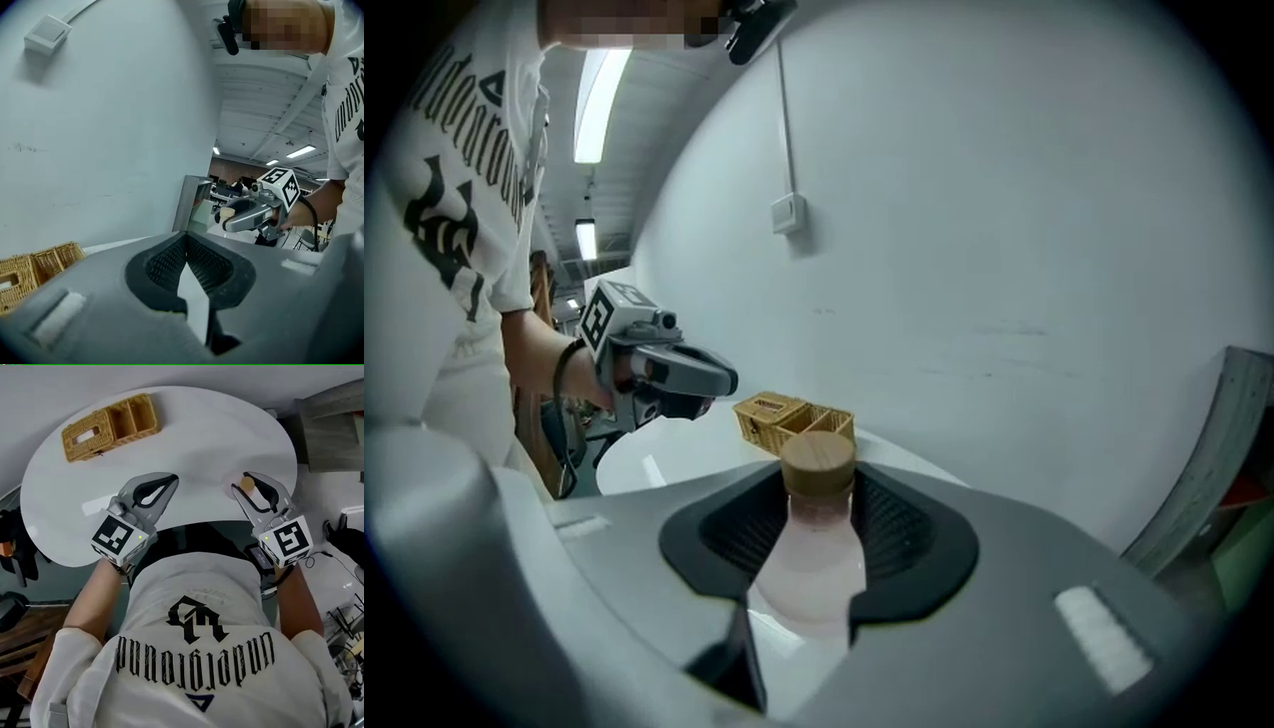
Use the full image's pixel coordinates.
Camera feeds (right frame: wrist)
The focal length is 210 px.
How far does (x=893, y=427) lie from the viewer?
519mm

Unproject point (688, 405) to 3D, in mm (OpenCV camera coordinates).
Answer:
(-155, 54, 227)

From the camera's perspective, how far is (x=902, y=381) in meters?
0.478

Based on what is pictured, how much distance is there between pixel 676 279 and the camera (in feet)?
3.923

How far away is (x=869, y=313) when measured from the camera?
0.485 metres

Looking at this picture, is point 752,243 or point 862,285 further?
point 752,243

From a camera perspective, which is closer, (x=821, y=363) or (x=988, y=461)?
(x=988, y=461)

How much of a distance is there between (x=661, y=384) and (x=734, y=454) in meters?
0.417

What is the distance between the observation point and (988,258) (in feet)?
1.011

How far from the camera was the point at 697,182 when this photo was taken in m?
0.810

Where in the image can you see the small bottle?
(808, 562)

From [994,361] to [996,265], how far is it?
0.180 metres

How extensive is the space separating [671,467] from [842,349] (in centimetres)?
56.0

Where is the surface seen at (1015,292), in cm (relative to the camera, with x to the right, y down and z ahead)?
(34.7, -12.1, 29.5)

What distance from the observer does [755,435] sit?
525mm

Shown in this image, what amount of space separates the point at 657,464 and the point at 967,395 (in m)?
0.796

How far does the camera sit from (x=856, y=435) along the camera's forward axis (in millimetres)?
551

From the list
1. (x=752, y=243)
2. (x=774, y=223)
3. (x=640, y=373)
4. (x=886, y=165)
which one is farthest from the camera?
(x=752, y=243)
